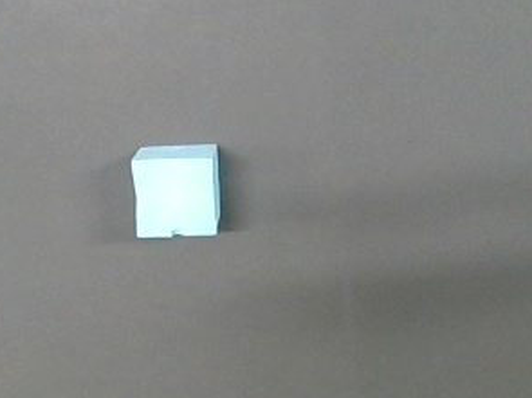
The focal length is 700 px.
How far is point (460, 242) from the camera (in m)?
0.578
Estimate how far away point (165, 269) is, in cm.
59.1
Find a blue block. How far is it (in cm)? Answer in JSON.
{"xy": [174, 177], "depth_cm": 51.6}
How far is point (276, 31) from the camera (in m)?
0.538
